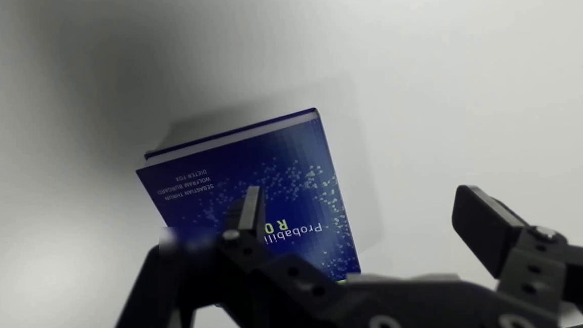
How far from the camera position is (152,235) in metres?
0.466

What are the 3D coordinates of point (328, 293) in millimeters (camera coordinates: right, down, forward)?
(9, 31, 83)

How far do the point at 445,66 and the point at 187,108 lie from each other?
28.3cm

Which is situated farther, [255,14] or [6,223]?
[6,223]

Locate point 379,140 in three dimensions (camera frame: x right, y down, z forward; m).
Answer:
(0.103, -0.028, 0.406)

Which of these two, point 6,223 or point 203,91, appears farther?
point 6,223

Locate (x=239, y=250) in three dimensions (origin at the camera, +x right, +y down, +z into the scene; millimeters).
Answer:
(-16, 27, 108)

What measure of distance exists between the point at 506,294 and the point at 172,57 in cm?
35.4

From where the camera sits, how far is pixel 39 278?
1.632 feet

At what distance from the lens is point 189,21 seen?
34.1cm

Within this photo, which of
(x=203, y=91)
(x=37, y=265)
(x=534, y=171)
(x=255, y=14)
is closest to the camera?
(x=255, y=14)

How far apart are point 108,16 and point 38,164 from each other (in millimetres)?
203

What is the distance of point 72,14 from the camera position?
0.336m

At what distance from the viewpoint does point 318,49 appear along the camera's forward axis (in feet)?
1.173

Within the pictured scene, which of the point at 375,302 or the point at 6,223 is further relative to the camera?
the point at 6,223

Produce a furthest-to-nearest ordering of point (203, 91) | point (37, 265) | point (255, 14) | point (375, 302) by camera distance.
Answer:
point (37, 265), point (203, 91), point (255, 14), point (375, 302)

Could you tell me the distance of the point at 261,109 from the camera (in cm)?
38.7

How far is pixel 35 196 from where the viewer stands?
1.423ft

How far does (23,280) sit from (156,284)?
1.803 feet

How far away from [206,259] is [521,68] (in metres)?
0.400

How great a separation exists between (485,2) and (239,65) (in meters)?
0.254

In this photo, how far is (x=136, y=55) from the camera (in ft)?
1.165

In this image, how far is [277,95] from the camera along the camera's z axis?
14.94 inches
